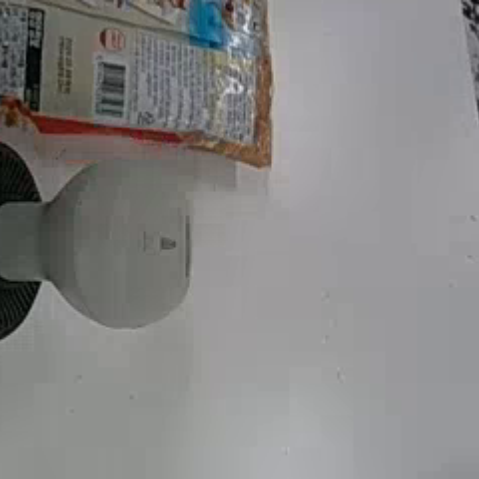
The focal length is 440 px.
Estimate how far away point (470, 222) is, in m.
0.422
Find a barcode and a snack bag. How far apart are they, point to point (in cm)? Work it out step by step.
Barcode: pixel (108, 70), depth ≈ 25.9 cm
Snack bag: pixel (146, 70), depth ≈ 26.8 cm
Difference in the image plane ≈ 2.2 cm
Depth difference = 26.8 - 25.9 = 0.9 cm
Total distance = sqrt(difference in the image plane^2 + depth difference^2) = sqrt(2.2^2 + 0.9^2) = 2.4 cm
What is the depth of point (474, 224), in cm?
42.4
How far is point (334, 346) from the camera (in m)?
0.335
